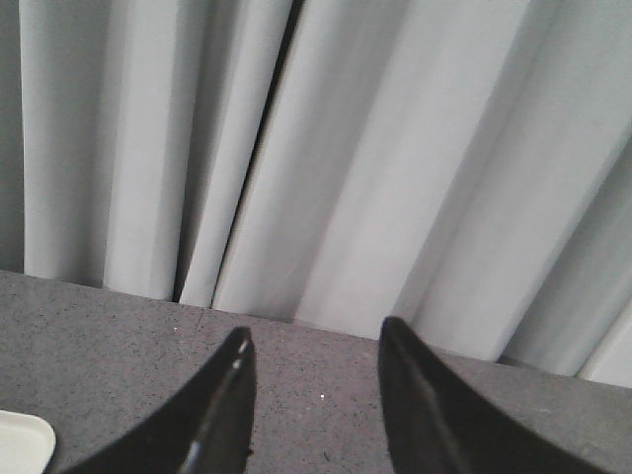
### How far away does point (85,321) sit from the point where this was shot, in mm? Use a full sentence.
Along the camera's viewing axis, point (85,321) is 576 mm out.

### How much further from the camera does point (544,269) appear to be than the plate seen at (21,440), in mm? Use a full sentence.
Measured from the camera, point (544,269) sits behind the plate seen at (21,440) by 171 mm.

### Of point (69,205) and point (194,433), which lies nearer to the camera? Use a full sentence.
Between point (69,205) and point (194,433), the one more in the foreground is point (194,433).

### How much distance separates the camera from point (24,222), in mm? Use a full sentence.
The estimated depth of point (24,222) from the camera is 628 mm.

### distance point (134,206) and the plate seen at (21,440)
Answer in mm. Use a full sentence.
Taking depth into account, point (134,206) and the plate seen at (21,440) are 260 mm apart.

